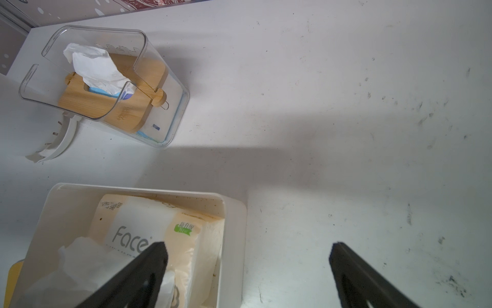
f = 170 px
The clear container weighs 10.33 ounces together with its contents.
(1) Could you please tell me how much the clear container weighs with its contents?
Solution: 10.33 ounces
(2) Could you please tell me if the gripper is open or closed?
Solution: The gripper is open.
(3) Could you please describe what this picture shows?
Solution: A clear container and a white bin, each holding packs and crumpled white material, sit on a scuffed white surface, with two dark gripper fingers at the bottom edge.
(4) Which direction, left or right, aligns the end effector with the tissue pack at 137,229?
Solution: Left
